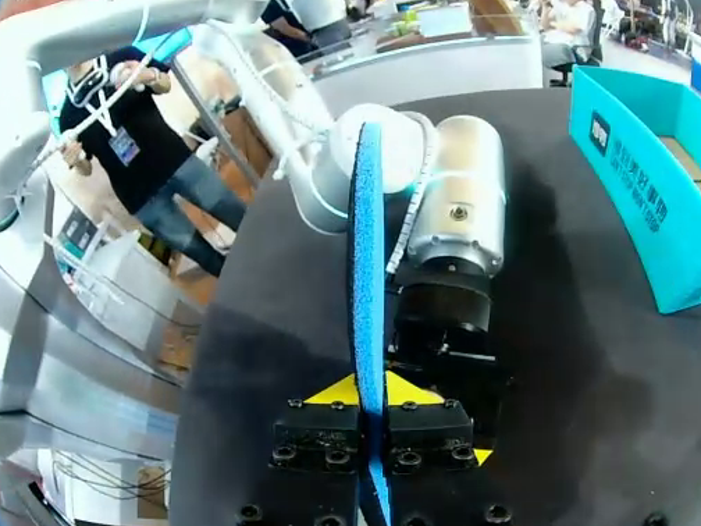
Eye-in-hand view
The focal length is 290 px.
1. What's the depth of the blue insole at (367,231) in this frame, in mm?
82 mm
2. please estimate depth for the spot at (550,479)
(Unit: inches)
6.4 in
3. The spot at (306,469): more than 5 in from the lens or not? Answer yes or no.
no
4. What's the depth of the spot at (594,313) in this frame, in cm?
22.9 cm
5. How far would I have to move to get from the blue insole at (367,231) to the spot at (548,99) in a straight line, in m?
0.681 m
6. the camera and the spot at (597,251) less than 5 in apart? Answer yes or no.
no
